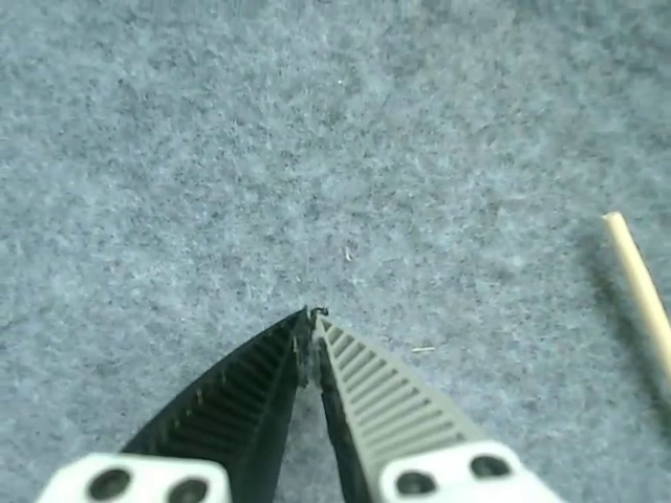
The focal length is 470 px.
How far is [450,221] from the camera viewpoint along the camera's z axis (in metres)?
0.125

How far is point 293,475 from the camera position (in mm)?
139

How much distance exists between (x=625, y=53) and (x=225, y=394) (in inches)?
4.85

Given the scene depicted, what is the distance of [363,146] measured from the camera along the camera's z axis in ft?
0.407

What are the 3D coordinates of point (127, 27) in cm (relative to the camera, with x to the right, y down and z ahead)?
(-5.4, -5.8, 12.4)

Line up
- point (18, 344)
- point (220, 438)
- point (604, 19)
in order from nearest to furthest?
point (220, 438), point (604, 19), point (18, 344)

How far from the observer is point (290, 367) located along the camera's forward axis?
11.1 cm

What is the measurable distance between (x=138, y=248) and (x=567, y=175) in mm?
117

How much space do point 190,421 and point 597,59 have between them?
0.407 feet

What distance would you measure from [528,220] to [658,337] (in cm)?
4.4

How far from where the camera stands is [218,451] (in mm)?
81

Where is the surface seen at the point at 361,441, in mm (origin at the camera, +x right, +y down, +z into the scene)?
(4, 33, 81)

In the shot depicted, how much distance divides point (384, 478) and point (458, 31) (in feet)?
0.338

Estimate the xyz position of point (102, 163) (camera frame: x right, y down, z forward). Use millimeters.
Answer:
(-64, -24, 130)

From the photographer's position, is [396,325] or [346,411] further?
[396,325]

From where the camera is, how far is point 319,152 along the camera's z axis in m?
0.125

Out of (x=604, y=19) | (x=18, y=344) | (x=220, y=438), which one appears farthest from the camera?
(x=18, y=344)

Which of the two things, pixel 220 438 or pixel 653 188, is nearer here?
pixel 220 438

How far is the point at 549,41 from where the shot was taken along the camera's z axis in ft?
0.384

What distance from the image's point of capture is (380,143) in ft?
0.406

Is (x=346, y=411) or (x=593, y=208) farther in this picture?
(x=593, y=208)

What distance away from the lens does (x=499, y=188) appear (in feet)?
0.406
